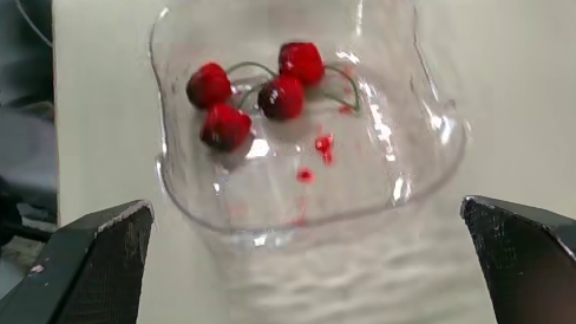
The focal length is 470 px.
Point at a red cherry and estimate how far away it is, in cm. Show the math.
Pixel: (209, 86)
Opposite edges: (186, 94), (227, 77)
Size in pixels = √((227 - 186)² + (94 - 77)²) = 44 px
Physical size ≈ 2.8 cm
Distance = focal length × physical size / size in pixels = 470 × 2.8 / 44 = 29.9 cm
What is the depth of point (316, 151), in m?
0.30
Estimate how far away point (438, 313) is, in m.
0.25
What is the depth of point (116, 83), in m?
0.33
